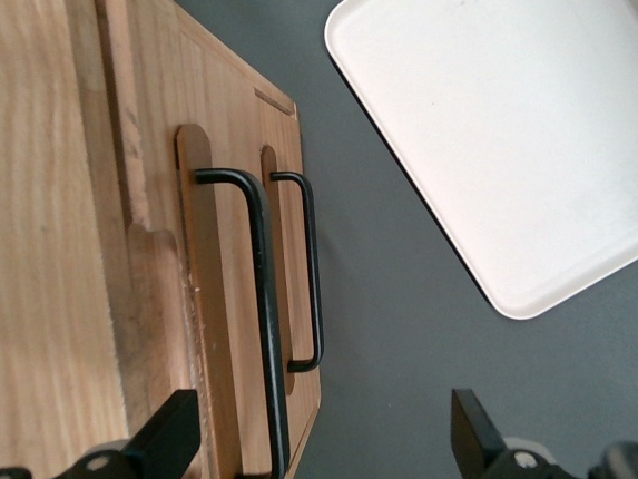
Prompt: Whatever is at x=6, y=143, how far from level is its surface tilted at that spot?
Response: around 0 degrees

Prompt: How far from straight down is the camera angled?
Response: around 14 degrees

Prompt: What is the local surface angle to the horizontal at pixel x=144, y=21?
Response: around 88 degrees

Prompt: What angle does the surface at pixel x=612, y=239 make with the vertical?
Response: around 89 degrees

